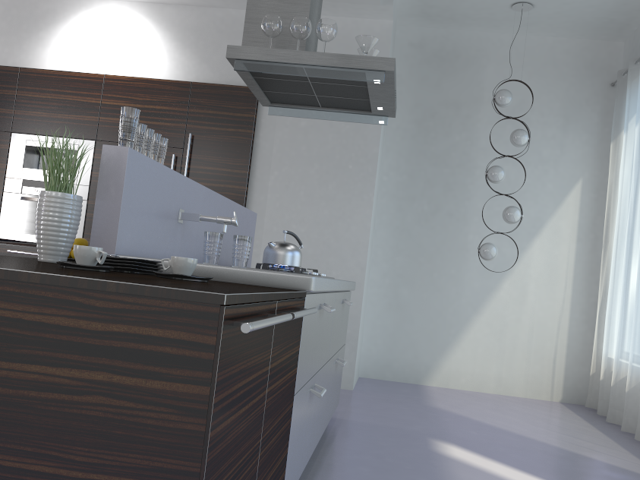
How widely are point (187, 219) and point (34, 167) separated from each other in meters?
3.84

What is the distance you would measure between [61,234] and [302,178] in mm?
3601

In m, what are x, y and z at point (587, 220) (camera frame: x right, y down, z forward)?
(2.56, -0.18, 6.37)

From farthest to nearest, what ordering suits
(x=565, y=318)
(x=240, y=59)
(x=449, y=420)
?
(x=565, y=318), (x=449, y=420), (x=240, y=59)

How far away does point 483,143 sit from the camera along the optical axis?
21.4ft

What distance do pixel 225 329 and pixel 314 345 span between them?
1.50 metres

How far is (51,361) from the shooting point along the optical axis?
4.28 feet

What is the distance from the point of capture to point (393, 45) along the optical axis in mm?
6392

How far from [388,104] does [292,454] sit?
8.02 ft

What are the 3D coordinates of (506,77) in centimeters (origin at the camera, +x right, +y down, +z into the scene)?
(182, -159, 656)

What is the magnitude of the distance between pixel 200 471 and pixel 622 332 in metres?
4.86

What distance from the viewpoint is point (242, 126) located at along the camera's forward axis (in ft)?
19.3

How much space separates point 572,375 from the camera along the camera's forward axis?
6.28 meters

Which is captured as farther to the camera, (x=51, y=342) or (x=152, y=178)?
(x=152, y=178)

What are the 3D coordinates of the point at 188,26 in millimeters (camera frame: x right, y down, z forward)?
(-1173, -1904, 6066)

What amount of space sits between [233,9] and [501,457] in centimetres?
436

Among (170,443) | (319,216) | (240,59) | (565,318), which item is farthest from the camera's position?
(565,318)

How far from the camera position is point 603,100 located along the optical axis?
6430mm

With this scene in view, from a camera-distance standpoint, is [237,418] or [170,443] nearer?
[170,443]

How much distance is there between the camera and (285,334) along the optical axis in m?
2.01

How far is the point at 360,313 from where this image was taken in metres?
5.70

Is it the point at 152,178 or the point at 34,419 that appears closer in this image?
the point at 34,419

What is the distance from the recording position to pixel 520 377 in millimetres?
6338
